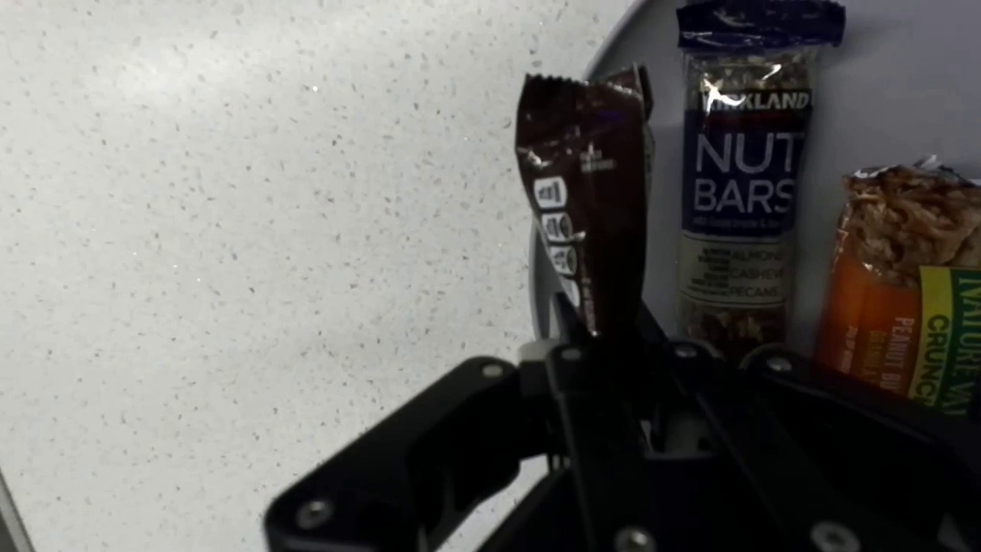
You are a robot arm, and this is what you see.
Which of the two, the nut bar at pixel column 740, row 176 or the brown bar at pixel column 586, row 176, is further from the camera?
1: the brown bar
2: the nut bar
2
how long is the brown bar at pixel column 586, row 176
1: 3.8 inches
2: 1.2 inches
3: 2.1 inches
3
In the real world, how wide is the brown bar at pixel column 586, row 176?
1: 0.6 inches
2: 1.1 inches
2
